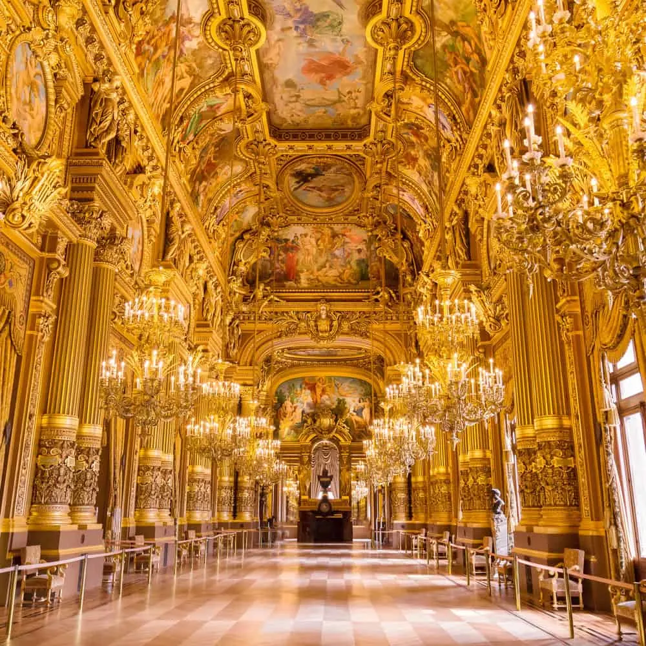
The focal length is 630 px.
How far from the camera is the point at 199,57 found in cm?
1521

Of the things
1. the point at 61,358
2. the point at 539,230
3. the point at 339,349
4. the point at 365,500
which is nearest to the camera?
the point at 539,230

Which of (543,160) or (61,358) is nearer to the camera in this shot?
(543,160)

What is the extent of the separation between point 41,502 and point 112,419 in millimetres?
3817

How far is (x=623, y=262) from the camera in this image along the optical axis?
15.0 feet

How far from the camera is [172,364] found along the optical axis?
9.34 meters

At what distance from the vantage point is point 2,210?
27.3ft

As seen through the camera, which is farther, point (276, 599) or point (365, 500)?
point (365, 500)

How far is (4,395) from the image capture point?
9086 millimetres

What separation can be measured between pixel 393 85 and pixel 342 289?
1125 cm

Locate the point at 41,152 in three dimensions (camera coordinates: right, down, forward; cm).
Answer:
(-421, -255, 941)

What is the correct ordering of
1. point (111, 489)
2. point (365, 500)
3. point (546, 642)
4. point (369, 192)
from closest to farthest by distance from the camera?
point (546, 642)
point (111, 489)
point (369, 192)
point (365, 500)

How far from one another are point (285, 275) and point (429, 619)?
768 inches

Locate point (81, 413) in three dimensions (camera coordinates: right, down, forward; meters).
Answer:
(-4.17, 1.57, 10.89)

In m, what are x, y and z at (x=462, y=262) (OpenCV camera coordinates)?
(3.52, -1.52, 15.90)

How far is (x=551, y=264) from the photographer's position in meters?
5.04

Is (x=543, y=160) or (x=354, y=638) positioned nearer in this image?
(x=543, y=160)

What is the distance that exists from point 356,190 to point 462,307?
26.1 ft

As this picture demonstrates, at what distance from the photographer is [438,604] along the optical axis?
9.41 meters

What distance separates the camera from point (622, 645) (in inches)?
256

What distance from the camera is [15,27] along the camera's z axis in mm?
8859

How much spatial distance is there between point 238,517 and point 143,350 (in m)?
19.6

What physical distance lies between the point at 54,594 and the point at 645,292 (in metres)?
8.72
